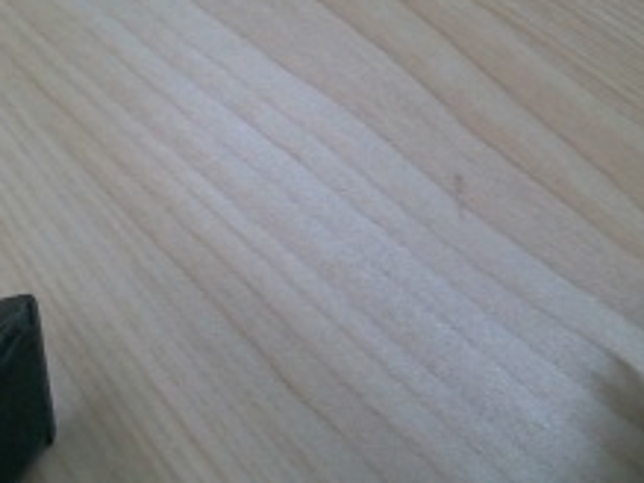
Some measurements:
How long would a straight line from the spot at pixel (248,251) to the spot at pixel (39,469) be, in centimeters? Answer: 4.8 cm
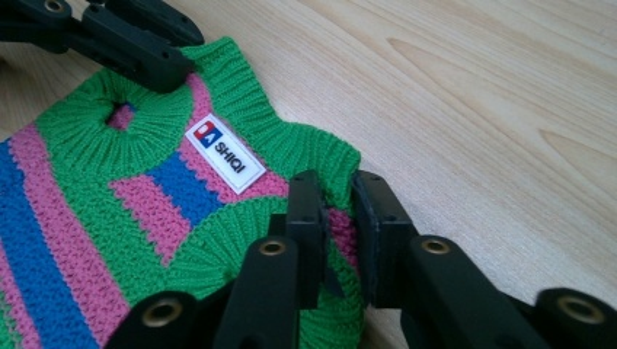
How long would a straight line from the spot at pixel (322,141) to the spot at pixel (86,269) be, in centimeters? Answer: 8.2 cm
